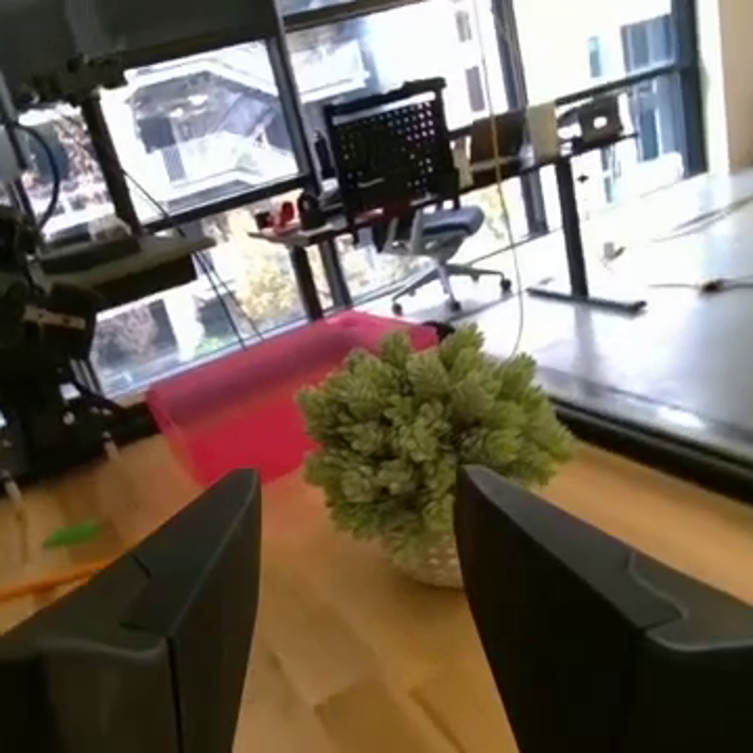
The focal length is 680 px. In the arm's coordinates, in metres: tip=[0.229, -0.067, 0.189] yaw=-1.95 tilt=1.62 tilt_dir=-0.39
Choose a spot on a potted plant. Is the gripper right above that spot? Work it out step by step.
Potted plant: pixel (417, 415)
Where the gripper would land: below the picture
Offset right in the picture ≈ 0.027 m
Offset up in the picture ≈ 0.228 m
Picture right, in the arm's axes = (cos(yaw), sin(yaw)) = (cos(-1.95), sin(-1.95)) = (-0.370, -0.929)
Picture up, in the arm's axes = (-sin(yaw), cos(yaw)) = (0.929, -0.370)
Move = offset right * picture right + offset up * picture up = 0.027 * (-0.370, -0.929) + 0.228 * (0.929, -0.370) = (0.202, -0.109) m
Goal = tip + move = (0.229, -0.067) + (0.202, -0.109) = (0.431, -0.176) m
Distance to move = sqrt(0.202^2 + (-0.109)^2) = 0.230 m
Lined up (within 0.02 m)? 0.230 >= 0.02, so no
